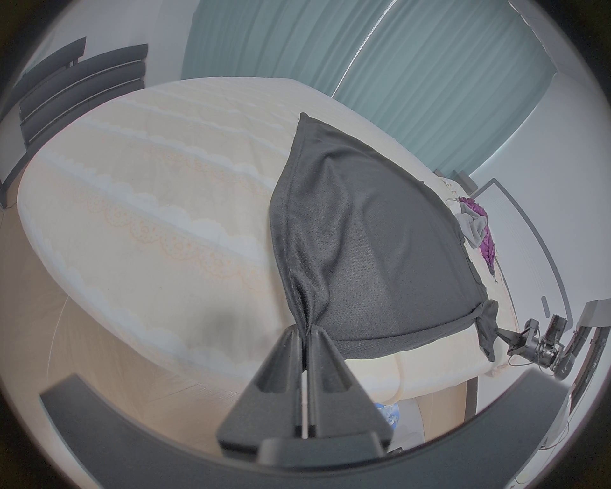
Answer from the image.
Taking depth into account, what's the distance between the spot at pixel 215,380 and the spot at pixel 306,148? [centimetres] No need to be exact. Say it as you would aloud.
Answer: Twenty-seven centimetres.
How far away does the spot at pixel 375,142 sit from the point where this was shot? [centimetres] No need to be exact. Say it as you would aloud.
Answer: Fifty-two centimetres.
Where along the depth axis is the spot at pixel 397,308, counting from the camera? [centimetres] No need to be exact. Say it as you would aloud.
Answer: Fourteen centimetres.
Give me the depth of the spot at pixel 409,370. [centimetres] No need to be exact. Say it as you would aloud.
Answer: Twelve centimetres.
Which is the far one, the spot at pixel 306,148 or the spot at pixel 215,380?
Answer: The spot at pixel 306,148.
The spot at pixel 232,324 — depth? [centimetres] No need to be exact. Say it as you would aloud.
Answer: Nine centimetres.
